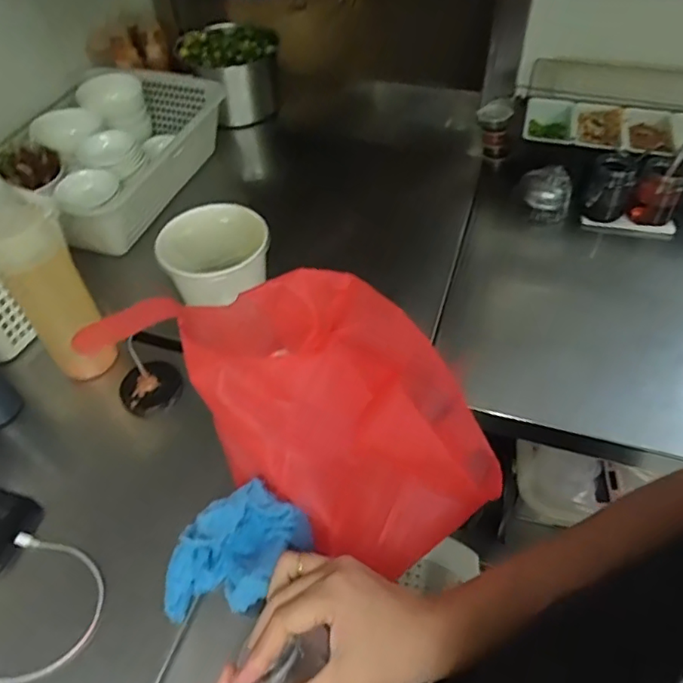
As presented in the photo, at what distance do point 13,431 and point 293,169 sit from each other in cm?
79.1

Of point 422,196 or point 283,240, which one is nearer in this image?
point 422,196

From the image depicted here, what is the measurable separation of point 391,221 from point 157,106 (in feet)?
1.742

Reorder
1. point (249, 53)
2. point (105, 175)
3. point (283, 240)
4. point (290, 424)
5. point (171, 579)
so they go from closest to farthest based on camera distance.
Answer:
point (290, 424) < point (171, 579) < point (105, 175) < point (249, 53) < point (283, 240)

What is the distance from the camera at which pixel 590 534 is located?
37.7 centimetres

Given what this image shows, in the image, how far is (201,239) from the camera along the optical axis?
2.313 ft

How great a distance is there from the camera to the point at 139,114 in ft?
3.278

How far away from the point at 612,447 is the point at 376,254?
0.832 m

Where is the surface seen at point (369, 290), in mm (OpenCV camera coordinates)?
(25, -45, 498)

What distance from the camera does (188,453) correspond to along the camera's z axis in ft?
2.671

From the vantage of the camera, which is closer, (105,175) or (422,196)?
(105,175)

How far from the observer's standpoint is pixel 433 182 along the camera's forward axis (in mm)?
1119

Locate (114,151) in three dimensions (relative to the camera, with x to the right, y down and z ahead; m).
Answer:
(-0.351, -0.294, 0.861)

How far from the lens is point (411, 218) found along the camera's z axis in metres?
1.228

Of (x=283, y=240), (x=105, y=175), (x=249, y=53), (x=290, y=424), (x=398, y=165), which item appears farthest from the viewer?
(x=283, y=240)

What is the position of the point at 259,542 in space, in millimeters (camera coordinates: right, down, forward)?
(-75, 185, 513)

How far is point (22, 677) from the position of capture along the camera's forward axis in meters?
0.477

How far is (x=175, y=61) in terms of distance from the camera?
3.399ft

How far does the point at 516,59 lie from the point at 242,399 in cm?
91.5

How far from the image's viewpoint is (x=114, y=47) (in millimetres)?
1045

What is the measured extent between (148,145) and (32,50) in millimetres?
277

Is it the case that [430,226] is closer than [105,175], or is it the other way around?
[105,175]

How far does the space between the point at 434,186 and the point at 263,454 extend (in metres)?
0.823
